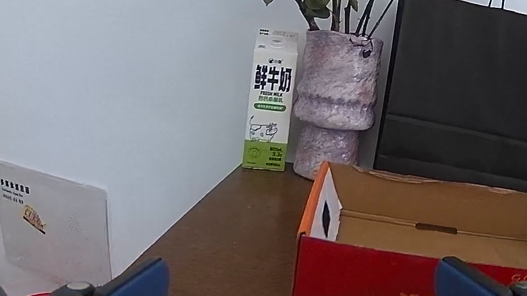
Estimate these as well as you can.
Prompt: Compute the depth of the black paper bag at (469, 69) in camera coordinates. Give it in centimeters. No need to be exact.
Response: Looks like 59 centimeters.

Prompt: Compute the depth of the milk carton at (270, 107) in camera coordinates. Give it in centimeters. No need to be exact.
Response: Looks like 66 centimeters.

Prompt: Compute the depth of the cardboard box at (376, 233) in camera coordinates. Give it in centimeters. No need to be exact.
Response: Looks like 50 centimeters.

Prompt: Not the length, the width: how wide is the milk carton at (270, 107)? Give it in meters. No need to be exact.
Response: Roughly 0.07 meters.

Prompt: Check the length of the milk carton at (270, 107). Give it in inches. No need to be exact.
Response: It comes to about 9 inches.

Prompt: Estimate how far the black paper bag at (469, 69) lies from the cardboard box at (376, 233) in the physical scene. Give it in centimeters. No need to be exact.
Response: Looks like 29 centimeters.

